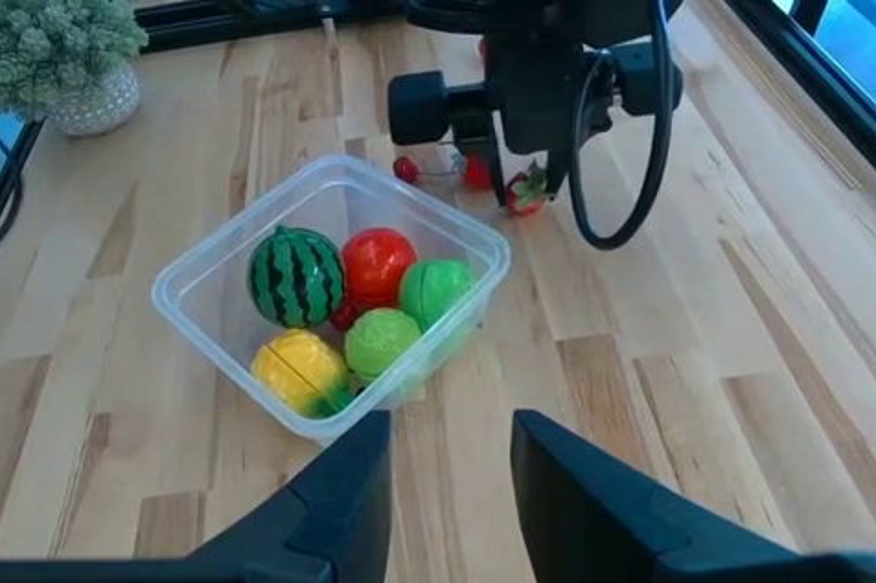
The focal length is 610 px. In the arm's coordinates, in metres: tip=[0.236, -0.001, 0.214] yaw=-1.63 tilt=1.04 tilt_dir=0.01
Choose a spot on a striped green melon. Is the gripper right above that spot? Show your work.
Striped green melon: at (297, 274)
Where the gripper would land: below the picture
Error right in the picture ≈ -0.097 m
Error up in the picture ≈ 0.205 m
Picture right, in the arm's axes = (cos(yaw), sin(yaw)) = (cos(-1.63), sin(-1.63)) = (-0.059, -0.998)
Picture up, in the arm's axes = (-sin(yaw), cos(yaw)) = (0.998, -0.059)
Move = error right × picture right + error up × picture up = -0.097 × (-0.059, -0.998) + 0.205 × (0.998, -0.059) = (0.210, 0.085) m
Target = tip + move = (0.236, -0.001) + (0.210, 0.085) = (0.446, 0.084) m
Distance to move = √(0.210² + 0.085²) = 0.227 m
Lined up (within 0.02 m)? 0.227 ≥ 0.02, so no
